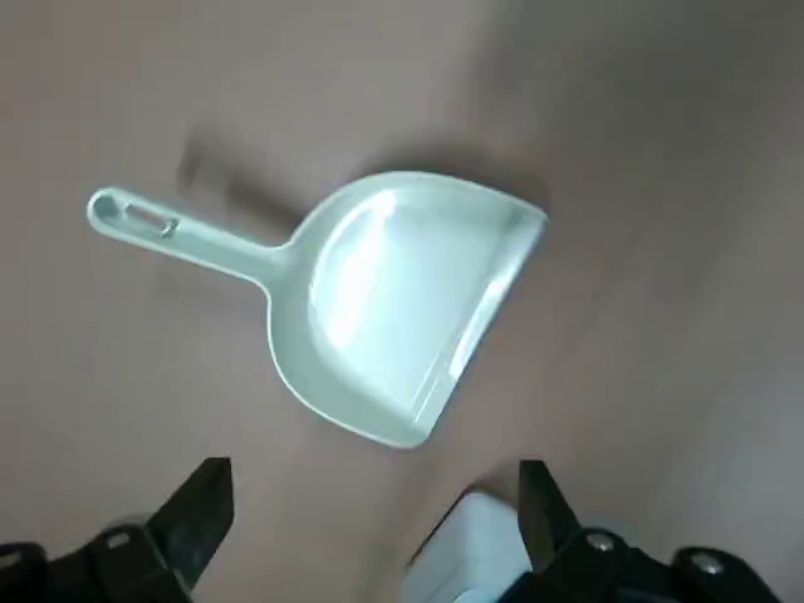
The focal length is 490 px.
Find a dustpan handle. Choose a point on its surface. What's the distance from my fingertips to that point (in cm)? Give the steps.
Where the fingertips would meet: at (378, 466), depth ≈ 15.6 cm
Dustpan handle: at (123, 216), depth ≈ 33.2 cm
Ahead = object depth − fingertip depth = 33.2 − 15.6 = 17.6 cm
Right of the fingertips ≈ -18.4 cm
Down from the fingertips ≈ -11.4 cm
Distance = √(ahead² + right² + down²) = √(17.6² + (-18.4)² + (-11.4)²) = 27.9 cm
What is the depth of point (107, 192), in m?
0.317
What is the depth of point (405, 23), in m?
0.355
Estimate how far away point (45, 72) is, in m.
0.386
